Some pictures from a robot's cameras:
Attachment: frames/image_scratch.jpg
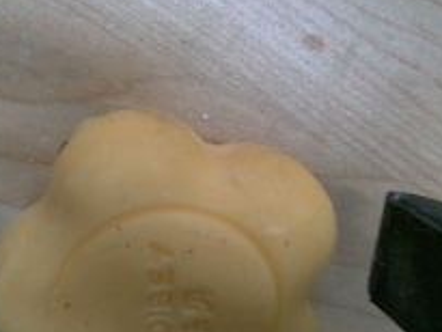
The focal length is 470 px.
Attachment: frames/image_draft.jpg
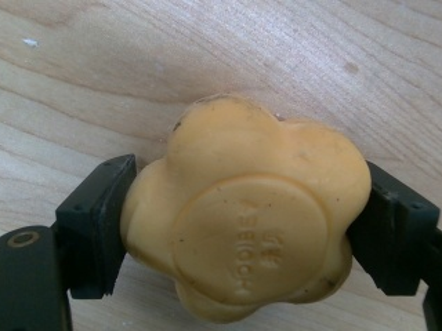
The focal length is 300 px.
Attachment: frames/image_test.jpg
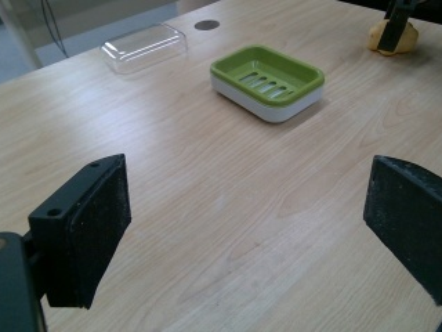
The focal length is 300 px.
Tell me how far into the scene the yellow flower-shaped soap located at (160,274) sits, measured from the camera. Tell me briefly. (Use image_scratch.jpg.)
Looks like 2.9 inches.
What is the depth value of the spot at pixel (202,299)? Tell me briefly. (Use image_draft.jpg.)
Somewhere near 2.8 inches.
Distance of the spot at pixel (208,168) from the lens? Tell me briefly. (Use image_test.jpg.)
Depth: 12.4 inches.
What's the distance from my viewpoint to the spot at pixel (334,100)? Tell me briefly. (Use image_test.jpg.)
Roughly 14.8 inches.
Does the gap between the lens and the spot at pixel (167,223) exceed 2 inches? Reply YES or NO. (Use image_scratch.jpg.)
YES
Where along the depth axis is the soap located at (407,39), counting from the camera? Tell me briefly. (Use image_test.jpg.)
Looks like 16.6 inches.
